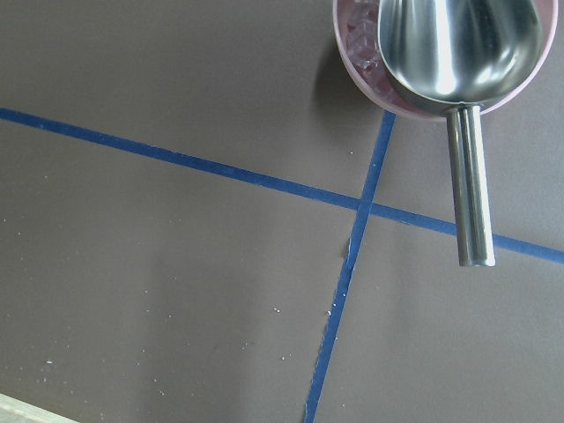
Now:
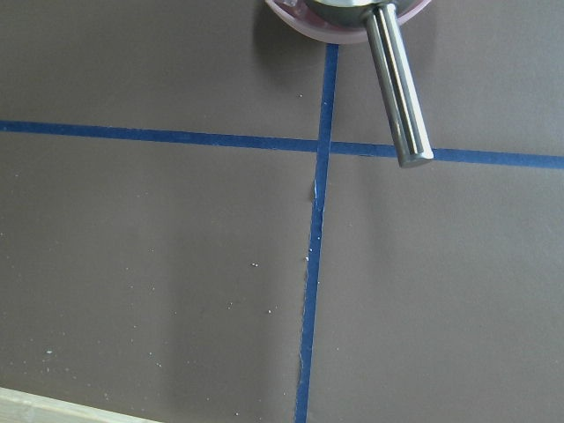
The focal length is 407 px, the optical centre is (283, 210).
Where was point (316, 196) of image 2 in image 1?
[349, 253]
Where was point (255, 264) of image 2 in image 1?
[276, 309]
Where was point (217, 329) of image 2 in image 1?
[227, 366]
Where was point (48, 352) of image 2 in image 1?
[48, 362]
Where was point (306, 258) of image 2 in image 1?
[328, 312]
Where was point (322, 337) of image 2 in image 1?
[331, 392]
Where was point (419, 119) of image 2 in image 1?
[486, 225]
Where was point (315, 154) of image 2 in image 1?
[355, 212]
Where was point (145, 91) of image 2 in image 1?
[196, 117]
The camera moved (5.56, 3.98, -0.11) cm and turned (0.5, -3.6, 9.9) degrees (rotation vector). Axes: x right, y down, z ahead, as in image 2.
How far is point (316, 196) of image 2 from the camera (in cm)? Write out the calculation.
Same point in image 1: (349, 253)
Lens distortion: small
Without the rotation = (349, 253) rotated by (-0.5, 3.6, -9.9) degrees = (382, 243)
Parallax in x = 382 - 316 = 66 px
Pixels from centre = 382 - 283 = 99 px
Depth = (focal length * move right - pixels from centre * move ahead) / parallax = (407 * 5.56 - 99 * (-0.11)) / 66 = (2262.92 - (-10.89)) / 66 = 2273.81 / 66 = 34.5 cm
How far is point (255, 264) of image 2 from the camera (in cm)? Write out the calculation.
Same point in image 1: (276, 309)
Lens distortion: small
Without the rotation = (276, 309) rotated by (-0.5, 3.6, -9.9) degrees = (319, 310)
Parallax in x = 319 - 255 = 64 px
Pixels from centre = 319 - 283 = 36 px
Depth = (focal length * move right - pixels from centre * move ahead) / parallax = (407 * 5.56 - 36 * (-0.11)) / 64 = (2262.92 - (-3.96)) / 64 = 2266.88 / 64 = 35.4 cm
